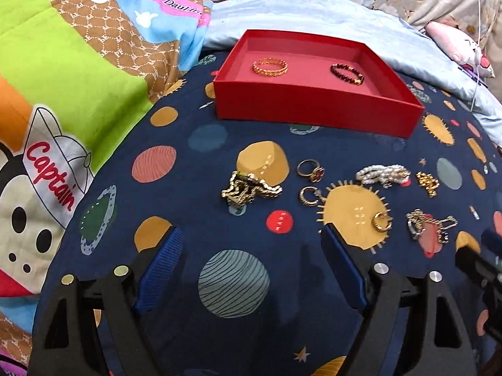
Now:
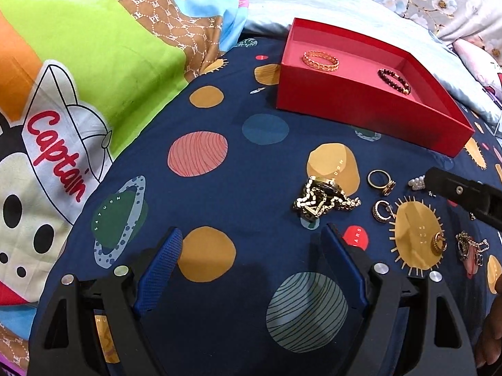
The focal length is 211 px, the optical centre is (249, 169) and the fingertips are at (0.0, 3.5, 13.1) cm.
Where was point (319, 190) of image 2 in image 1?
[241, 182]
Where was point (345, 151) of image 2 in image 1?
[273, 147]
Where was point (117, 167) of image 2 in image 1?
[96, 181]
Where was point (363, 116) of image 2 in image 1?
[301, 114]
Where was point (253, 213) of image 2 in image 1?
[190, 205]
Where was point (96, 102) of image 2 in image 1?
[75, 132]
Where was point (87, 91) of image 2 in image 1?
[68, 125]
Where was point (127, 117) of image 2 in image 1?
[101, 141]
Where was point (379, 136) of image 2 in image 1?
[316, 129]
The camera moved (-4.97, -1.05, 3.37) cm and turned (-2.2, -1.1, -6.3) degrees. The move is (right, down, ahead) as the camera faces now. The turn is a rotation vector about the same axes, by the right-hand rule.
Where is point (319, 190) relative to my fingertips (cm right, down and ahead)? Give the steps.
Match in image 1: (241, 182)
Lens distortion: small
With the camera's turn undone = (241, 182) rotated by (2.2, 1.1, 6.3) degrees = (244, 173)
Disparity in x = 244 - 319 = -75 px
Pixels from centre = 244 - 249 = -5 px
Depth = (focal length * move right - pixels from centre * move ahead) / disparity = (211 * (-4.97) - (-5) * 3.37) / (-75) = (-1048.67 - (-16.85)) / (-75) = -1031.82 / (-75) = 13.8 cm
Right of the camera: about 4.7 cm
Down from the camera: about 1.4 cm
Offset = (right, down, depth) - fingertips = (4.7, 1.4, 13.8) - (0.0, 3.5, 13.1) = (4.7, -2.1, 0.7) cm
Would the fingertips close on that exact spot? no
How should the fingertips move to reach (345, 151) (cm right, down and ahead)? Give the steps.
Match in image 1: (273, 147)
Lens distortion: too large to triangulate
Depth by eye: about 15.9 cm
Right of the camera: about 7.8 cm
Down from the camera: about -1.4 cm
Offset = (right, down, depth) - fingertips = (7.8, -1.4, 15.9) - (0.0, 3.5, 13.1) = (7.8, -4.9, 2.8) cm
Would the fingertips close on that exact spot? no
